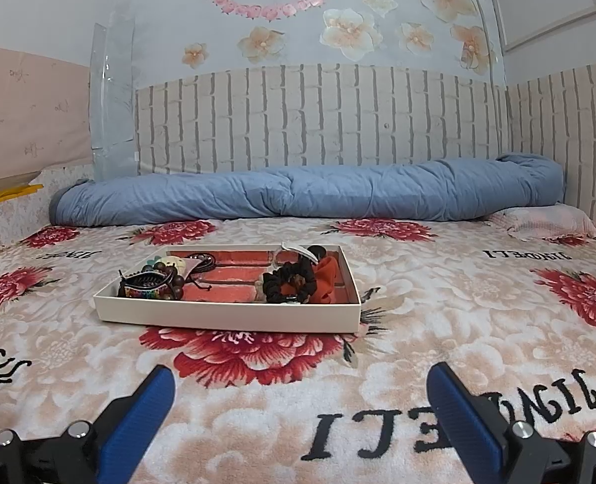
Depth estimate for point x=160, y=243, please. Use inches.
28.1 inches or so.
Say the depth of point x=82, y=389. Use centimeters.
21.2 centimeters, roughly.
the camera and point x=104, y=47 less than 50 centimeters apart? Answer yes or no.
No.
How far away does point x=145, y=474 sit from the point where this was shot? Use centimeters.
Maybe 13.7 centimeters.
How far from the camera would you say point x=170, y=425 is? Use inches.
About 7.3 inches.
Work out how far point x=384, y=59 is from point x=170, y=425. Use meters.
Straight line: 1.475 meters.
